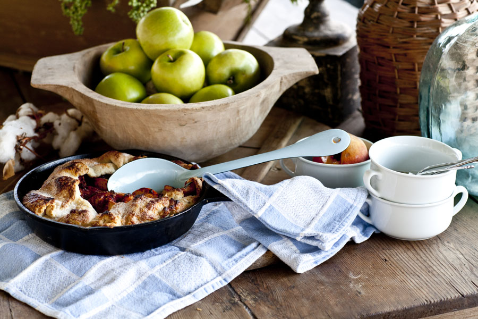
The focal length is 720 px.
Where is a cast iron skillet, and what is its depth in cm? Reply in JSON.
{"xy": [109, 234], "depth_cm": 90.9}
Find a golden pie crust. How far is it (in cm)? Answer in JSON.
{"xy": [118, 205], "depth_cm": 94.5}
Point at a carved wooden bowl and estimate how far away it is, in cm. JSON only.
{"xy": [175, 118], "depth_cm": 105.0}
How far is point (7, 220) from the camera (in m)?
1.01
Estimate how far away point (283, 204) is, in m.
0.97
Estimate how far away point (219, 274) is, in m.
0.92
